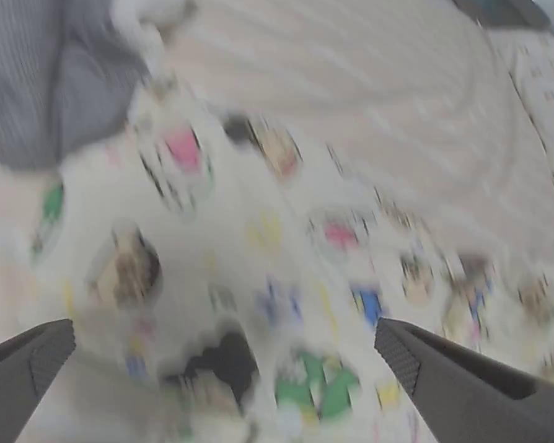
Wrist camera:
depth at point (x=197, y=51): 23.8 cm
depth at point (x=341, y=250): 22.4 cm
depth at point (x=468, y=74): 61.4 cm
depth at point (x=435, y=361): 7.5 cm
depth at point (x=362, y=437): 19.0 cm
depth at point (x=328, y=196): 21.9 cm
